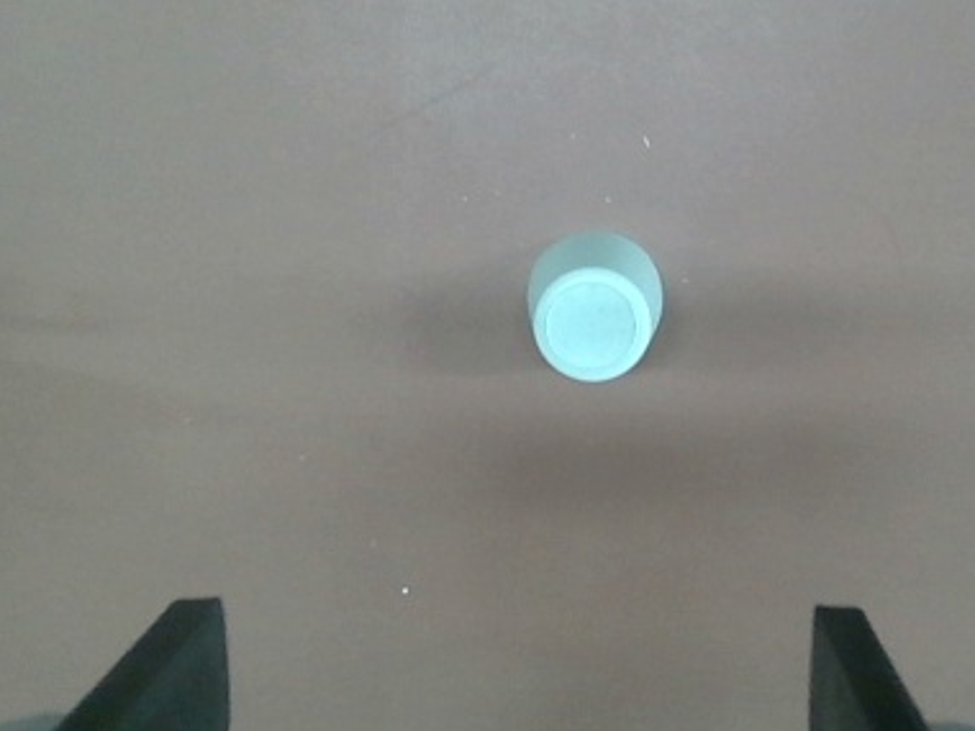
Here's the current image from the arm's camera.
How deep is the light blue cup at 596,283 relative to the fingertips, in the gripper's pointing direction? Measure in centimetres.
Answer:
31.1
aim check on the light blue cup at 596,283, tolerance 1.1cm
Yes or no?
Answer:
no
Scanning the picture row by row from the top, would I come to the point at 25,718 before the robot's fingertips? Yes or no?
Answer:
no
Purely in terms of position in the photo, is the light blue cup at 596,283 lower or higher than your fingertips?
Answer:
higher
